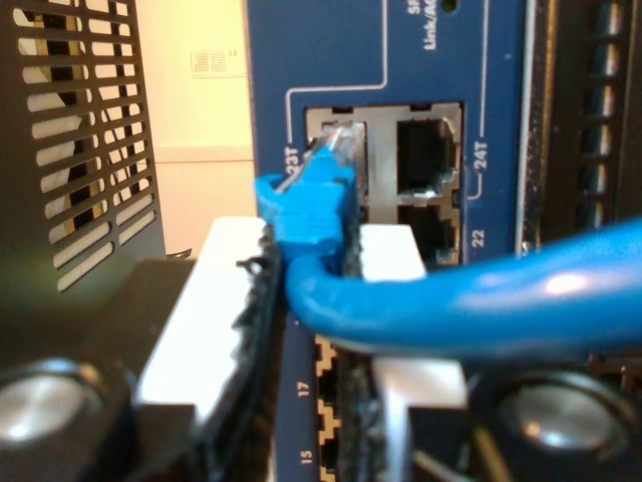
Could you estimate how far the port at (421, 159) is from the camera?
108 millimeters
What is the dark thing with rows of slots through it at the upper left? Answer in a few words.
A slotted metal panel
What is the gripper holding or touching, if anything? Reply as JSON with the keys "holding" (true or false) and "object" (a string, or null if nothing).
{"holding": true, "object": "blue network cable connector"}
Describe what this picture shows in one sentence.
A gripper holds the connector of a blue network cable in front of a blue panel with numbered ports, with a dark slotted metal panel off to the left.
